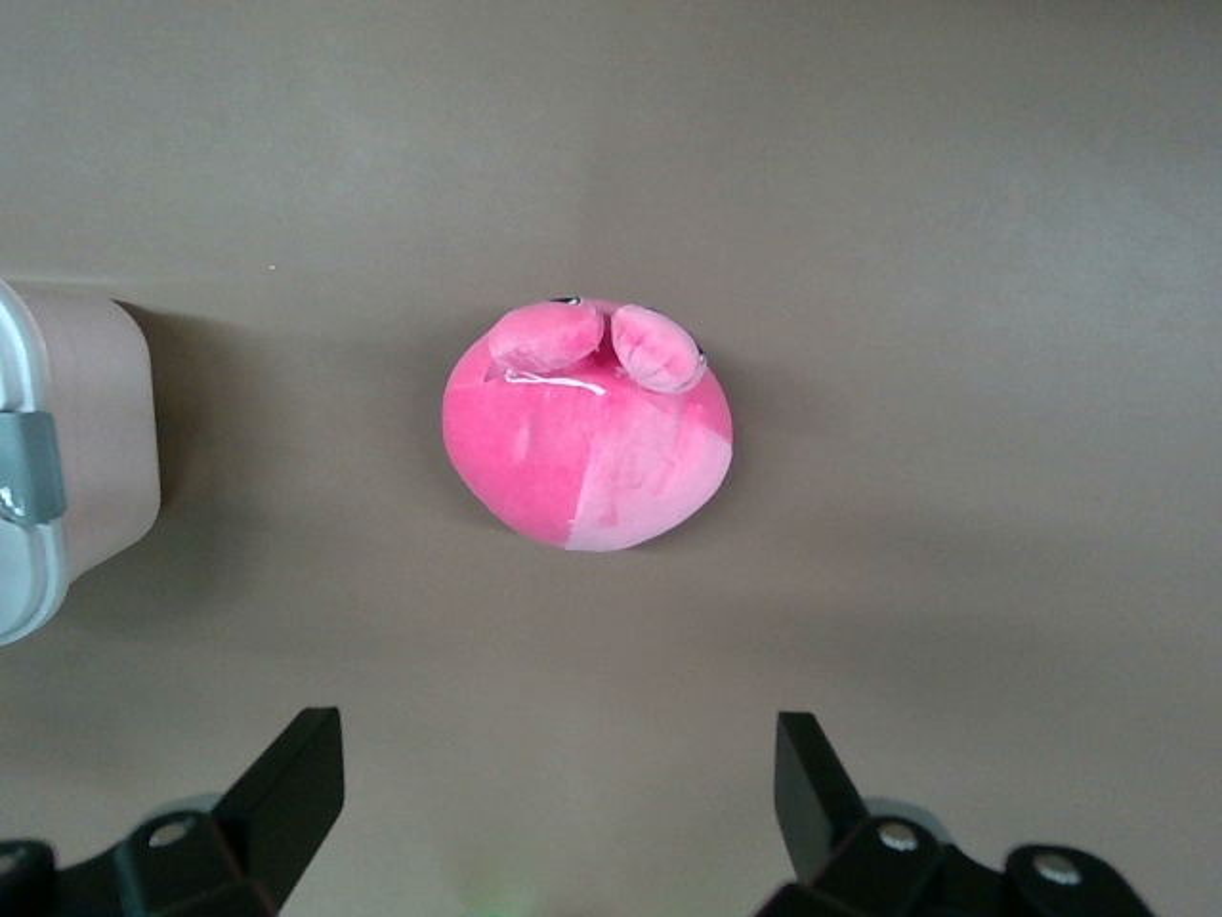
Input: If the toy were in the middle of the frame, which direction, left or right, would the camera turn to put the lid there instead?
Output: left
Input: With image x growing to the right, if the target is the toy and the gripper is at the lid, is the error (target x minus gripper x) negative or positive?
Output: positive
